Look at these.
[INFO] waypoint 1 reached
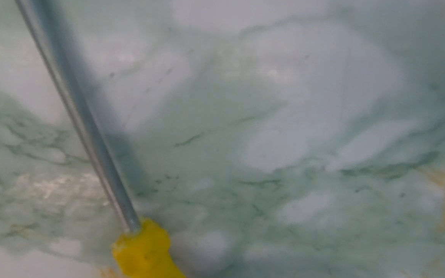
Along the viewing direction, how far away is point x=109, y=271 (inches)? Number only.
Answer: 3.0
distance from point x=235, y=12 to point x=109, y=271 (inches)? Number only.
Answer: 3.2
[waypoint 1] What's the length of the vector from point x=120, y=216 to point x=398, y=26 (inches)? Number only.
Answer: 3.4
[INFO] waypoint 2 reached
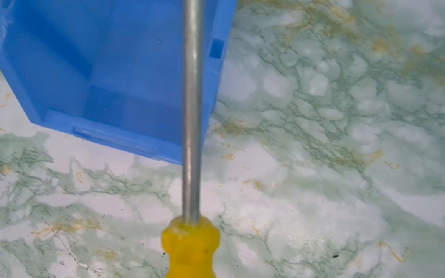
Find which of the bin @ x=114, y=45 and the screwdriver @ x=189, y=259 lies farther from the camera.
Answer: bin
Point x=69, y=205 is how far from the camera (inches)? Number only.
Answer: 9.6
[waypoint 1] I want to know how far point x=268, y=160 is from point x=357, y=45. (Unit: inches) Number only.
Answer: 1.4
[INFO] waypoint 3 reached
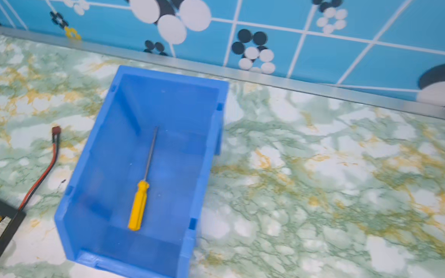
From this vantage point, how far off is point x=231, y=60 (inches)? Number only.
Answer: 20.5
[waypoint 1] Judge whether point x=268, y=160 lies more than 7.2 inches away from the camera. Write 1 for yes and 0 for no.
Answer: 0
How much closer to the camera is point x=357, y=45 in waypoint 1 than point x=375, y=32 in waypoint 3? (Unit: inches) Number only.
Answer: 14.4
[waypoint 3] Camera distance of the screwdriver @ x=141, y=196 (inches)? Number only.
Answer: 14.0
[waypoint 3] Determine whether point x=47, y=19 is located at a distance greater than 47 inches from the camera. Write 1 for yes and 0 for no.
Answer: 0
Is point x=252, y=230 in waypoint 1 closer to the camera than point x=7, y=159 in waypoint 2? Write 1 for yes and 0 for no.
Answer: 1
